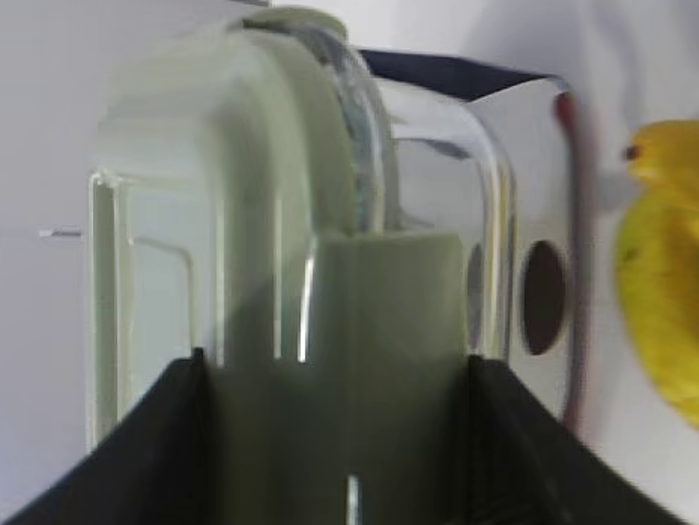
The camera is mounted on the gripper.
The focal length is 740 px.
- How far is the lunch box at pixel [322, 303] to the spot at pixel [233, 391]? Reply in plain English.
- The distance is about 21 millimetres.
